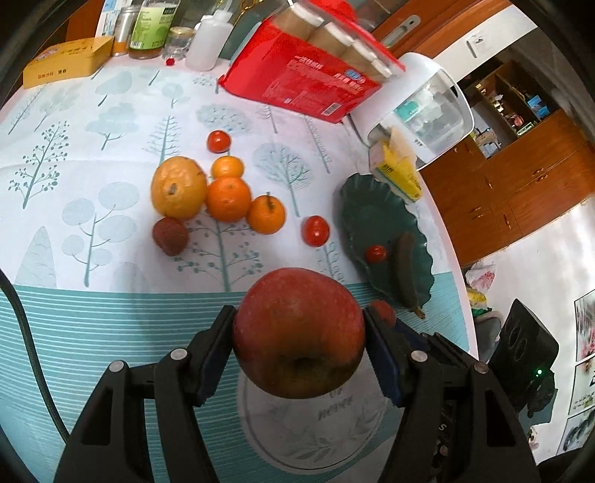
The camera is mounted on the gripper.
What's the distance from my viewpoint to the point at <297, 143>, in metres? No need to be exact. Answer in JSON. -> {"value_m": 0.34}
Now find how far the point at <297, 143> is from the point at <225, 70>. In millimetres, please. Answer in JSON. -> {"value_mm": 243}
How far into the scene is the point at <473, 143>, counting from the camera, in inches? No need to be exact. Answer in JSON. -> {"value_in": 53}
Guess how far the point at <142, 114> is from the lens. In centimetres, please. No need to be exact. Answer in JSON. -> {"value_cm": 20}
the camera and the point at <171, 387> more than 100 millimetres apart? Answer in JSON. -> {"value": false}
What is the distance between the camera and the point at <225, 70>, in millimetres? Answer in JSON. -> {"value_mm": 339}
